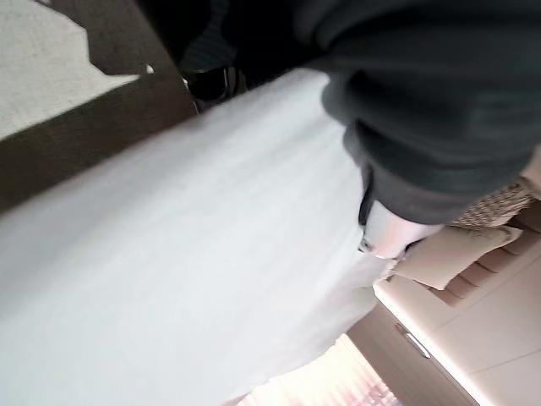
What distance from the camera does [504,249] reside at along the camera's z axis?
116.1 centimetres

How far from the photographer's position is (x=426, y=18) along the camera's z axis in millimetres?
94

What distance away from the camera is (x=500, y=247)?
1172mm

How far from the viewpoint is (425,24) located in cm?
9.4

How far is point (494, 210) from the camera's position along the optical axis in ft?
3.330
